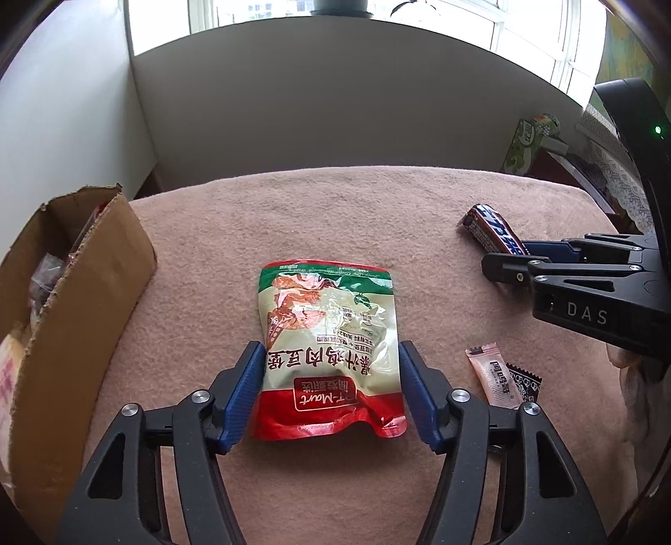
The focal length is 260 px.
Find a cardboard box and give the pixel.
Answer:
(63, 318)

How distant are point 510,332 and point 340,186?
6.62 inches

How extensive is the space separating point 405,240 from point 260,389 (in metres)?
0.13

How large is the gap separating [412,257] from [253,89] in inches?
21.90

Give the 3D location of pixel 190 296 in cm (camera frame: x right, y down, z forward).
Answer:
(-8.4, 1.0, 13.8)

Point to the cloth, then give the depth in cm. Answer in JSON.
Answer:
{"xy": [319, 218], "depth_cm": 18.1}

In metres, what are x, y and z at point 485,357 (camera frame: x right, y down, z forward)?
(0.084, 0.043, 0.118)

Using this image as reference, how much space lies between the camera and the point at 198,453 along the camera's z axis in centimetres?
5.0

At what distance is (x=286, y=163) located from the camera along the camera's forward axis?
62.6cm

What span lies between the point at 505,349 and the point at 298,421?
121 mm

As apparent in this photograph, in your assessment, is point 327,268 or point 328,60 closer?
point 327,268

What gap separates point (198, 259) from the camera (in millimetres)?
155

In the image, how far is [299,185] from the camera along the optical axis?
0.20 meters

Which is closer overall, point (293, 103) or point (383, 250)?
point (383, 250)

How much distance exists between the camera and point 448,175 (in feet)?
0.75

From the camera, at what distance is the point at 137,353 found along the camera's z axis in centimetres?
11.4

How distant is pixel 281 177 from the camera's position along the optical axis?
0.21 metres

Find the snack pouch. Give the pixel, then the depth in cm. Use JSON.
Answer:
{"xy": [329, 352], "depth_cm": 10.3}

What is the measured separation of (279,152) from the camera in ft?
1.97

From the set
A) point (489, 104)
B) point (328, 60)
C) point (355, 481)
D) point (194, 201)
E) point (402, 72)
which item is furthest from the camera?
point (489, 104)
